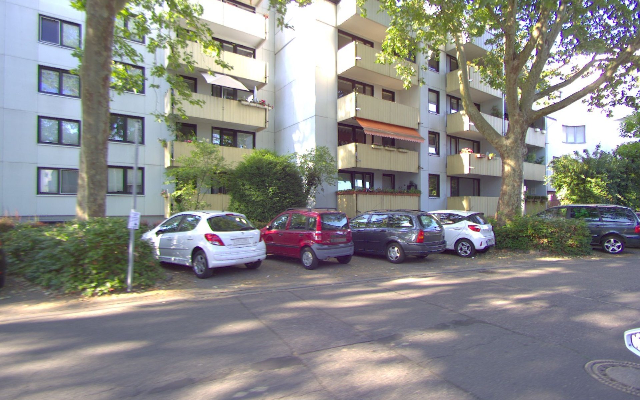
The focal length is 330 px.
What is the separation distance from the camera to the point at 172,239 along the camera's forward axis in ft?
26.1

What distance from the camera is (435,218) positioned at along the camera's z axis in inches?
389

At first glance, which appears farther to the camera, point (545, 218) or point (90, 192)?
point (545, 218)

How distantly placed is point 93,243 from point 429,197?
1964 cm

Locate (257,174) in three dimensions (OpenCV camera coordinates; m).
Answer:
(-2.80, -1.16, 14.13)

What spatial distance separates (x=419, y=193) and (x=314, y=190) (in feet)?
23.6

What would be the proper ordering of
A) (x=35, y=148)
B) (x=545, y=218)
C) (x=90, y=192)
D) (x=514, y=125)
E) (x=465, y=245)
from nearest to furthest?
1. (x=90, y=192)
2. (x=465, y=245)
3. (x=545, y=218)
4. (x=514, y=125)
5. (x=35, y=148)

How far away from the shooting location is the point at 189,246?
763cm

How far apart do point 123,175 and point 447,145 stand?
68.0 ft

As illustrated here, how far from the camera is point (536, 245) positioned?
11.7 metres

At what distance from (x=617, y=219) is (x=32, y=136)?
27858 millimetres

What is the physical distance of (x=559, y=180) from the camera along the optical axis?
2245cm

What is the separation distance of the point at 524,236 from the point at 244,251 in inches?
399

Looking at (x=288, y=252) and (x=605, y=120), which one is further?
(x=605, y=120)

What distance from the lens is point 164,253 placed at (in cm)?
822

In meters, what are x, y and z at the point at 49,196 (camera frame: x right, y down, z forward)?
(-15.42, -0.33, 18.51)

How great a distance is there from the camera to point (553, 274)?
7.57 m

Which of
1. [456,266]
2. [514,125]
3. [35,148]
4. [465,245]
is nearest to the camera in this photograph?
[456,266]

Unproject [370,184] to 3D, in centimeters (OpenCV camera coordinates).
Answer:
(275, -97, 1868)

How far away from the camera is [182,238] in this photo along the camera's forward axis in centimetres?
765

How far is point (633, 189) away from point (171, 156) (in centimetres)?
2966

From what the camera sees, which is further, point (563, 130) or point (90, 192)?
point (563, 130)

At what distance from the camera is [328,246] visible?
335 inches
